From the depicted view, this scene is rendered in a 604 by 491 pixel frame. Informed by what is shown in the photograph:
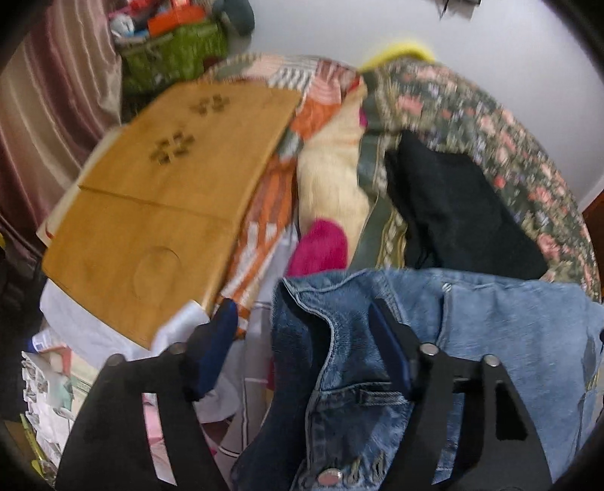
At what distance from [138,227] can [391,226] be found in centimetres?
29.2

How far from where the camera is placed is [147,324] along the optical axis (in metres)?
0.188

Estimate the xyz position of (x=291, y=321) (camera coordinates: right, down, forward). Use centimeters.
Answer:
(-0.7, 4.7, 13.6)

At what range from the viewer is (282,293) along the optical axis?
147 mm

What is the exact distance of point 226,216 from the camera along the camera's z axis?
9.89 inches

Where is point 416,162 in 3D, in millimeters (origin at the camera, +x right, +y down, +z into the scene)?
(135, -96, 241)

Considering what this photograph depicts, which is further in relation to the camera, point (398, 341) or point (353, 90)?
point (353, 90)

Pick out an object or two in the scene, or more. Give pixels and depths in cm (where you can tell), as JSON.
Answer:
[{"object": "wooden lap tray", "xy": [159, 204], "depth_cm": 25.0}, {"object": "metal button", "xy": [328, 478]}, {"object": "black garment", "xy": [461, 212], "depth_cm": 23.1}]

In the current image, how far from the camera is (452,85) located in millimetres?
335

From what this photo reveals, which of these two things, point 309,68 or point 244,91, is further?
point 309,68

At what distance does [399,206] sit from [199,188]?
245mm

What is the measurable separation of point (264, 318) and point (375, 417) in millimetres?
155

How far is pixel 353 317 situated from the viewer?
133mm

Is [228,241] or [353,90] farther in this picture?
[353,90]

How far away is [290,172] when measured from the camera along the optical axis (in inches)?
14.16

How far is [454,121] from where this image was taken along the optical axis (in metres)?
0.336

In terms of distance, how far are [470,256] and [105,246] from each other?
43.9cm

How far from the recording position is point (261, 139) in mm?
319
